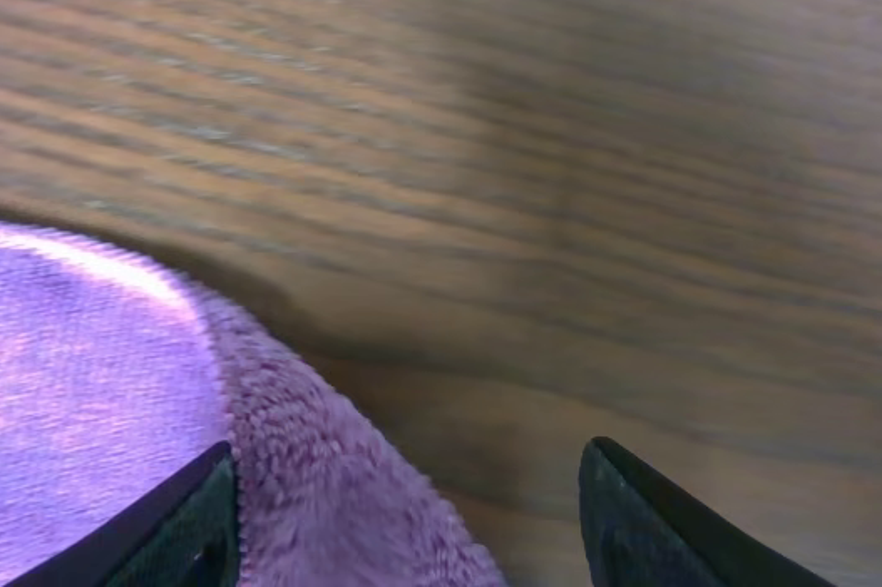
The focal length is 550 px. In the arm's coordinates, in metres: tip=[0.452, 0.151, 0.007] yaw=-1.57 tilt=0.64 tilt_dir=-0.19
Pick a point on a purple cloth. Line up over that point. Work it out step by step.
Purple cloth: pixel (71, 367)
Spot straight below the gripper: (397, 473)
Offset right in the picture: about -0.063 m
Offset up in the picture: about 0.020 m
Picture right, in the arm's axes = (cos(yaw), sin(yaw)) = (cos(-1.57), sin(-1.57)) = (0.001, -1.000)
Picture up, in the arm's axes = (-sin(yaw), cos(yaw)) = (1.000, 0.001)
Move = offset right * picture right + offset up * picture up = -0.063 * (0.001, -1.000) + 0.020 * (1.000, 0.001) = (0.020, 0.063) m
Goal = tip + move = (0.452, 0.151) + (0.020, 0.063) = (0.472, 0.214) m
Length of the move = sqrt(0.020^2 + 0.063^2) = 0.066 m
Lined up already (within 0.02 m)? 0.066 >= 0.02, so no
